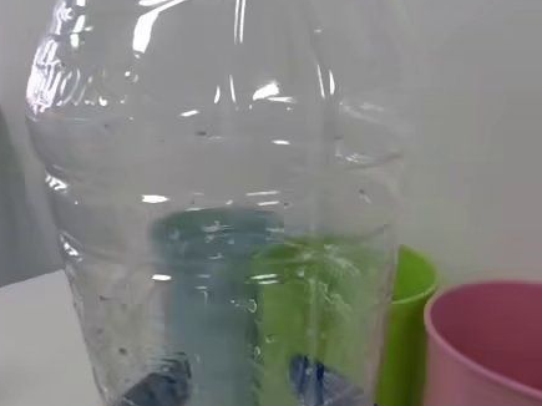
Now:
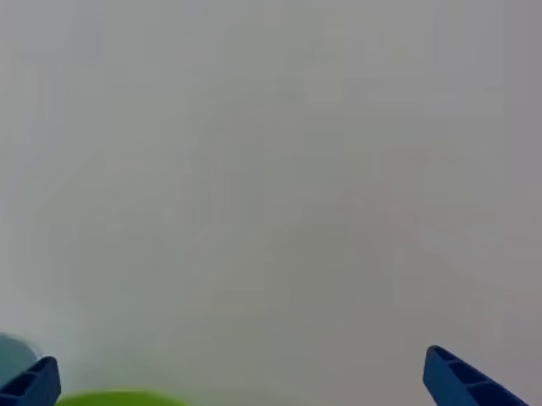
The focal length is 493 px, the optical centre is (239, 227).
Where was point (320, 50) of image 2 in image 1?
[521, 13]
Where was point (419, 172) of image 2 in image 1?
out of view
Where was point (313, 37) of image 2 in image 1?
[516, 4]
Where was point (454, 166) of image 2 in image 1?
out of view
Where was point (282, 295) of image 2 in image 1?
[466, 187]
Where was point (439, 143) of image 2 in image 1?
out of view
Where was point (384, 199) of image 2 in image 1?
out of view
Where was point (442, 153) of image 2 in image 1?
out of view
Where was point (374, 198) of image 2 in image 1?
out of view
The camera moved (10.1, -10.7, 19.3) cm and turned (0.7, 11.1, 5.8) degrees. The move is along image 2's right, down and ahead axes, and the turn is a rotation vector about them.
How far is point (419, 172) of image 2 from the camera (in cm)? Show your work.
Same point in image 1: out of view, so can't triangulate
Depth by eye ~ 32.5 cm
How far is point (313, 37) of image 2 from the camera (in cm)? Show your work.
Same point in image 1: (516, 4)
Lens distortion: too large to triangulate
Depth by eye ~ 31.7 cm
